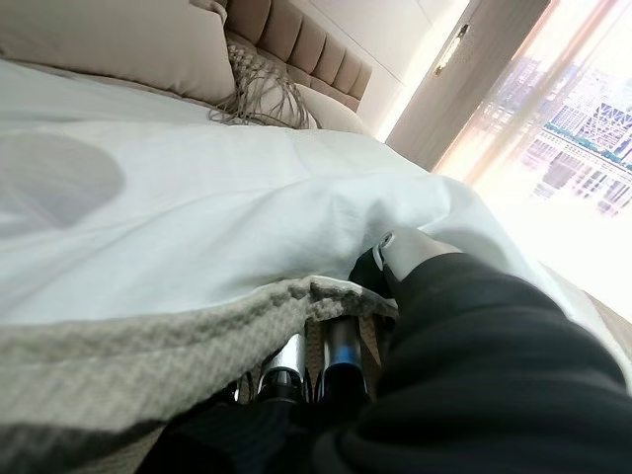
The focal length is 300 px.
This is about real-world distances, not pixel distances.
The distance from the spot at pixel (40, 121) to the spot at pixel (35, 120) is 0.7 cm.
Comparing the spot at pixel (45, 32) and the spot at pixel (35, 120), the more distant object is the spot at pixel (45, 32).
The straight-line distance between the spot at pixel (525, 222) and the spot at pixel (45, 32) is 261.0 cm.
